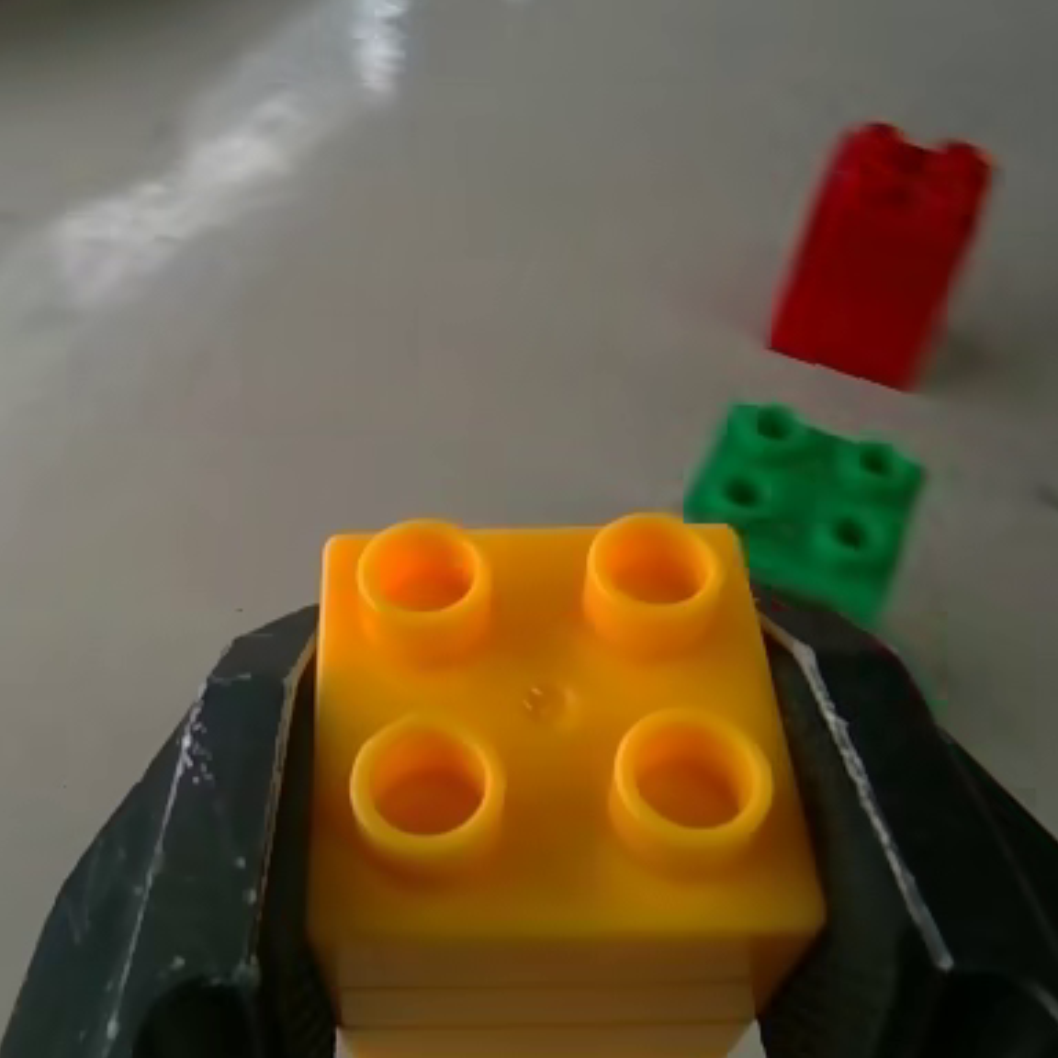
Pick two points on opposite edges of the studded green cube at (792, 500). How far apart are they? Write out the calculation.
Actual size ≈ 3.2 cm
Edge pixels: (704, 464), (901, 545)
Size in pixels = √((901 − 704)² + (545 − 464)²) = 213 px
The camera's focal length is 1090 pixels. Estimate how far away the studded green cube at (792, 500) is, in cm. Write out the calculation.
Distance from the camera = focal length × actual size / size in pixels = 1090 × 3.2 / 213 = 16.4 cm
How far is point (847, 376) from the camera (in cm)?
22.9
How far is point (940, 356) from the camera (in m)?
0.232
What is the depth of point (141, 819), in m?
0.067
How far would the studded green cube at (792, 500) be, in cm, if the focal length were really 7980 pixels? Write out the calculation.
Distance from the camera = focal length × actual size / size in pixels = 7980 × 3.2 / 213 = 119.9 cm
